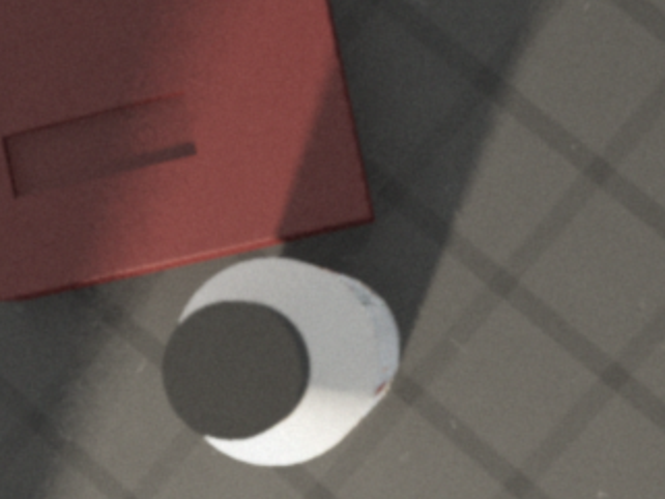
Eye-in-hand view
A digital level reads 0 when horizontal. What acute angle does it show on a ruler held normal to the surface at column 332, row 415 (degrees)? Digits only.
26
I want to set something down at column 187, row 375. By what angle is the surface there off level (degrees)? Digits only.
0
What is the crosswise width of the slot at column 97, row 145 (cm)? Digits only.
2.2
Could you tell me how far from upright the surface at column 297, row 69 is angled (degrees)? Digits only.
90
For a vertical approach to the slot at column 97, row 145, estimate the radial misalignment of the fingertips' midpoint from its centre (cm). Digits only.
13.5
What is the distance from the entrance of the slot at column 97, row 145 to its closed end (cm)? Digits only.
0.3
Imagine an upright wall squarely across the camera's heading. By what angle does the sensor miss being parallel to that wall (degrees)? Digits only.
81
